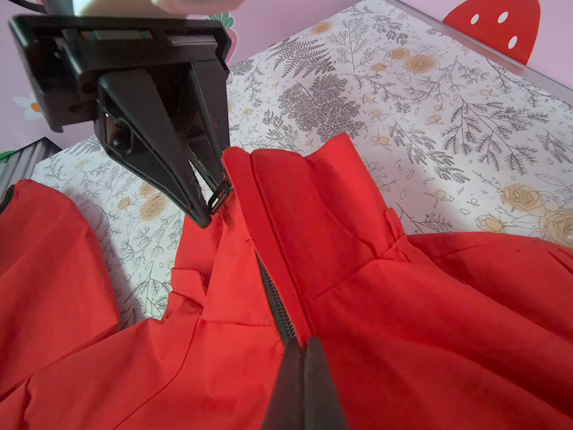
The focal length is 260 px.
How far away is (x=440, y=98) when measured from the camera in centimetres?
30.5

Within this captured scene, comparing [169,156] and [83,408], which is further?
[83,408]

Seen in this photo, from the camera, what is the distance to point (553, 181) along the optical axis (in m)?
0.217

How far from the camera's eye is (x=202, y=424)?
0.188m

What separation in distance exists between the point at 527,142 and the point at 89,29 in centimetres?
35.0

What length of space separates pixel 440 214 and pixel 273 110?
0.267 metres

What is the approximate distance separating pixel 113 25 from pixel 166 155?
57mm

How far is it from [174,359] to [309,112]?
310 millimetres

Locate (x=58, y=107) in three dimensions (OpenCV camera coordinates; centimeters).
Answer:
(-10.3, -4.6, 12.4)

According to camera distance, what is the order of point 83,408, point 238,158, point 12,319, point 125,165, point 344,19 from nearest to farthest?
point 238,158, point 125,165, point 83,408, point 12,319, point 344,19

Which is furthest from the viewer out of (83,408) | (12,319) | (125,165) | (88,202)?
(88,202)

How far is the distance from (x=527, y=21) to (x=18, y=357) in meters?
0.657

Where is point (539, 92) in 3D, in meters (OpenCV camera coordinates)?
(0.281, -0.127, 0.267)

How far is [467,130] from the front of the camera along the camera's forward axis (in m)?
0.270

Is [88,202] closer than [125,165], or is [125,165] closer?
[125,165]

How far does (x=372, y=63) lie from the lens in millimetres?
378

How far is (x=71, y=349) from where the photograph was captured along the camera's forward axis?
0.868 ft

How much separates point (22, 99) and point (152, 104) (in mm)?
575

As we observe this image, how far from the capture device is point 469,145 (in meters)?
0.260

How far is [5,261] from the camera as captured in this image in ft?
1.115

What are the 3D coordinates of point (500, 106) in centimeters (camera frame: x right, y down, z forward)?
(24.0, -11.3, 27.3)

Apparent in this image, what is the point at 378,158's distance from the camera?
0.943ft

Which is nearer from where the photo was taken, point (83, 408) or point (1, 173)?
point (83, 408)
